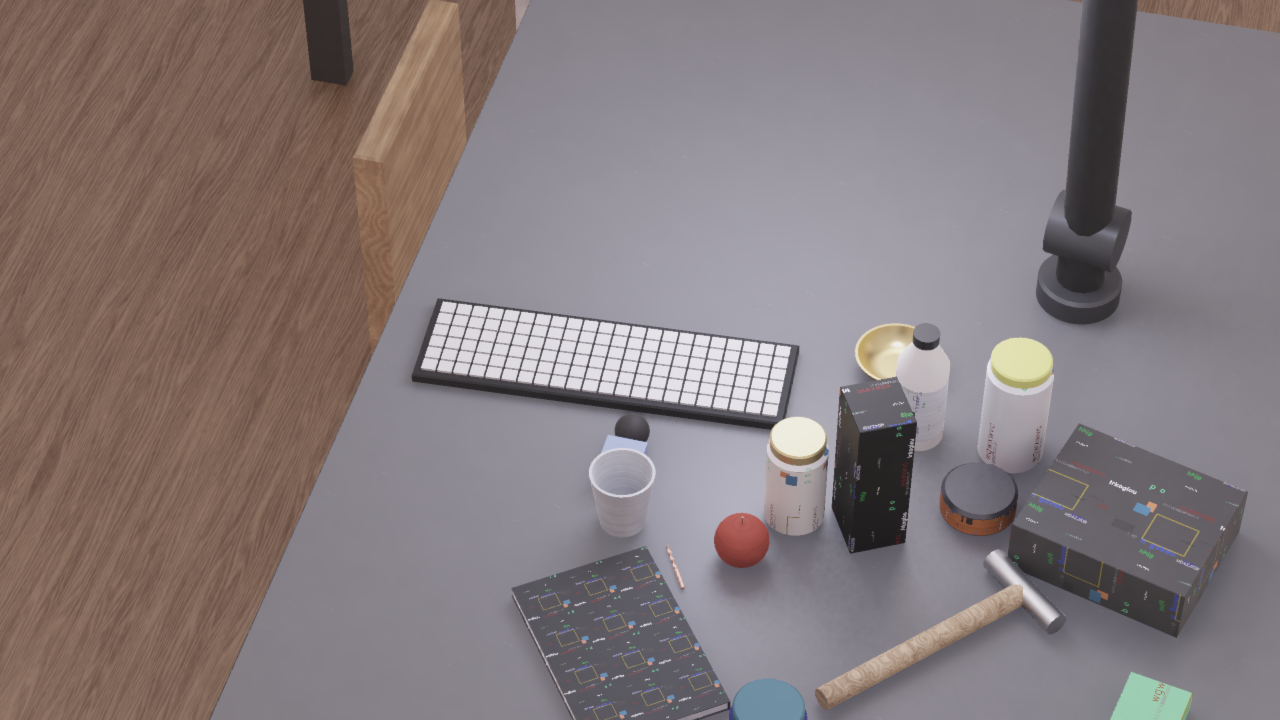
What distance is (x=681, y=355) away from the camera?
3.36 metres

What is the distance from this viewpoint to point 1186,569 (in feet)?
10.06

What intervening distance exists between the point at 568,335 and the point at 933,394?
1.470ft

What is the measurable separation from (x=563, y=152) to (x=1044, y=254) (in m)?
0.61

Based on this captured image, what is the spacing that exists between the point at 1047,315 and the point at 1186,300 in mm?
170

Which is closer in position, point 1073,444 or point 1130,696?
point 1130,696

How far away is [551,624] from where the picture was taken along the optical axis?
3085 millimetres

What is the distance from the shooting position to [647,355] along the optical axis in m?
3.36

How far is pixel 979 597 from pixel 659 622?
1.146ft

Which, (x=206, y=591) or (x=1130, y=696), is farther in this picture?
(x=206, y=591)

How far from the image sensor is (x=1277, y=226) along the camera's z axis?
3538 millimetres

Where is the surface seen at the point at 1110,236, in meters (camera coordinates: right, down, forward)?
(0.541, -0.142, 3.329)

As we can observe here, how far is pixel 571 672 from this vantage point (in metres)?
3.04

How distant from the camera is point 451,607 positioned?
311.9cm

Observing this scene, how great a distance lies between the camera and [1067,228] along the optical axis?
334.5cm

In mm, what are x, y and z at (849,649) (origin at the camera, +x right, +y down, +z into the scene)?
(223, 308, 3078)
